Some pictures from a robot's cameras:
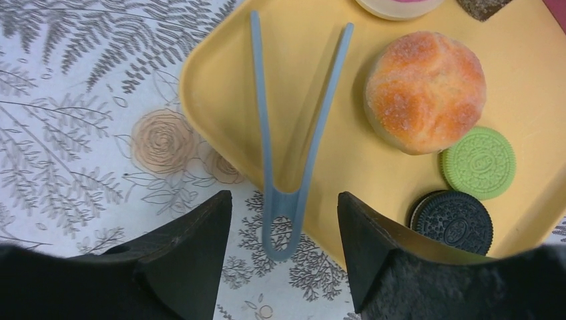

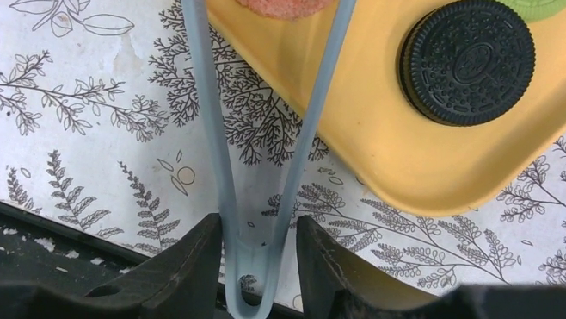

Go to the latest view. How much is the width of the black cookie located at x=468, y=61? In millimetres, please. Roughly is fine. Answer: About 48 mm, judging by the image.
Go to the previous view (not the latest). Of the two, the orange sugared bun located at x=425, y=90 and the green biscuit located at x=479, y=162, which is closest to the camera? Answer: The orange sugared bun, by the look of it.
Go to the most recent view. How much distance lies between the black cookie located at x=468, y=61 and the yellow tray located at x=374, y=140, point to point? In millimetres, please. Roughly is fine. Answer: 43 mm or so.
